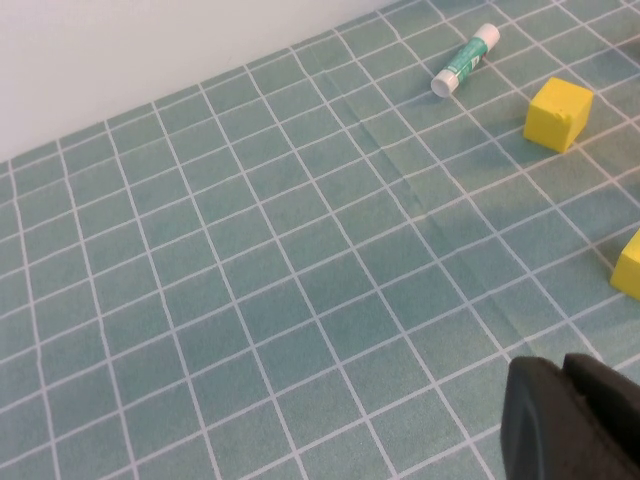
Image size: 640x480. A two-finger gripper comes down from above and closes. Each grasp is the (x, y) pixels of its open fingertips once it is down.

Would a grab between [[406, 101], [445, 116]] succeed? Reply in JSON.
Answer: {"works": false, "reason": "misses"}

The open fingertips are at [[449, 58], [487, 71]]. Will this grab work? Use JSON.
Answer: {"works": true}

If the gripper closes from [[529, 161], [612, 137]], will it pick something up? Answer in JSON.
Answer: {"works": false, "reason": "slips"}

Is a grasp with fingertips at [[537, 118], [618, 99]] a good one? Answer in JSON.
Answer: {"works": false, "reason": "finger_hits_object"}

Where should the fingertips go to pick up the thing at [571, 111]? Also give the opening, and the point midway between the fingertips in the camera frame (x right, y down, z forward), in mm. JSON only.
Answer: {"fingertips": [[522, 113], [592, 138]], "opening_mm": 58, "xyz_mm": [183, -95, 479]}

